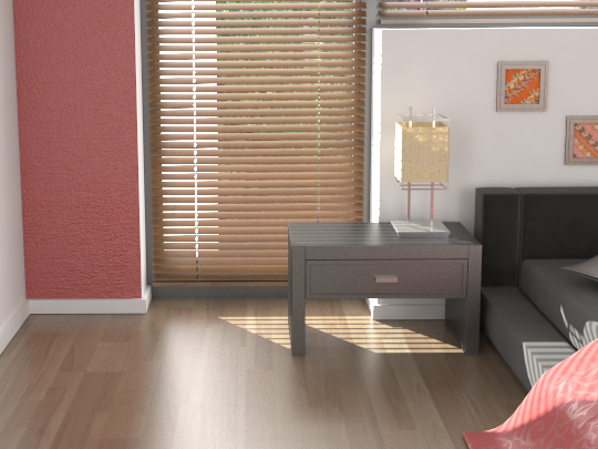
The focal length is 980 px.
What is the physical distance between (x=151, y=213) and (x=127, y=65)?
2.30 ft

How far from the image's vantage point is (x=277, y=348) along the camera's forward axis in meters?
3.80

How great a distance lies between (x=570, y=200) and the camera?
12.8 feet

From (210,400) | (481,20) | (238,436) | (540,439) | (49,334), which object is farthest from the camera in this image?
(481,20)

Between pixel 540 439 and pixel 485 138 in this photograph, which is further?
pixel 485 138

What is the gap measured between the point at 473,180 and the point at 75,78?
1692mm

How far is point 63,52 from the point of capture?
3974mm

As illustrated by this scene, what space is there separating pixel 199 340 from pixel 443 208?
1.13 metres

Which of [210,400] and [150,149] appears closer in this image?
[210,400]

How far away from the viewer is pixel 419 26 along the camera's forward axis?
4.23 metres

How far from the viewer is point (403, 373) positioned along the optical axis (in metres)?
3.57

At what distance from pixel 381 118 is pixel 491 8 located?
0.75 meters

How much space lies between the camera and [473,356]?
375 centimetres

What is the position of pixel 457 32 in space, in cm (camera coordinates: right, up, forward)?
(63, 77, 394)

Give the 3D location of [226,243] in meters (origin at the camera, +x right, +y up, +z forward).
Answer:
(-0.32, -0.08, 4.38)

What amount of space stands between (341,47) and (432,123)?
0.64 metres

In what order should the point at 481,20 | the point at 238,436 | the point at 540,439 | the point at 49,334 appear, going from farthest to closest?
the point at 481,20, the point at 49,334, the point at 238,436, the point at 540,439

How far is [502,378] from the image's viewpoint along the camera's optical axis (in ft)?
11.6

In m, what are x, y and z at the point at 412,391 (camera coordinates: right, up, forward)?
(0.38, -0.57, 3.40)

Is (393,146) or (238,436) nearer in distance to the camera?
(238,436)

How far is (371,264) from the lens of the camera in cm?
367

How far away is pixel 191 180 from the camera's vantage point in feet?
14.0

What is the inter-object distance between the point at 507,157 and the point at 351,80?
0.74 metres
